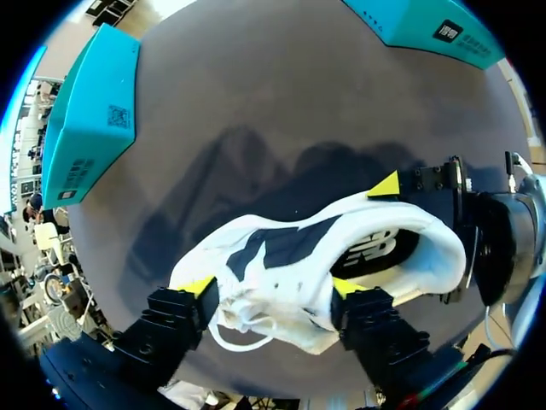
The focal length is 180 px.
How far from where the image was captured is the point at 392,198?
0.132 metres

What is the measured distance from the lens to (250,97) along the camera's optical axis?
0.180 m

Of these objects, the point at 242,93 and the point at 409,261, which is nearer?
the point at 409,261

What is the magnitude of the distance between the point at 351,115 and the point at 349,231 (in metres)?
0.135

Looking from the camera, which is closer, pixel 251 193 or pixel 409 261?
pixel 409 261

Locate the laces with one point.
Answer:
[235, 320]

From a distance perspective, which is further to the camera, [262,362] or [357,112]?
[262,362]

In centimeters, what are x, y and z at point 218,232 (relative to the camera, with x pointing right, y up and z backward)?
(-5.7, -2.6, -19.0)

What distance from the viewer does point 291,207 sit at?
0.191 metres

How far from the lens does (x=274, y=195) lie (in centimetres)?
19.2

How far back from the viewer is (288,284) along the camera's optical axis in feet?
0.334

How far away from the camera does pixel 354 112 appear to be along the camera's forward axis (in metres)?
0.162

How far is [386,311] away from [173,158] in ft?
0.862

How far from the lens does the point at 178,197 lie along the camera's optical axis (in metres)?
0.215

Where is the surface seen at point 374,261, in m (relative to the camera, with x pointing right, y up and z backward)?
(0.097, -0.049, -0.144)

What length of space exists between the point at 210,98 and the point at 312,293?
233mm

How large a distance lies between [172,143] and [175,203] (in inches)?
3.21

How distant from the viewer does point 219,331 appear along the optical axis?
0.791 ft
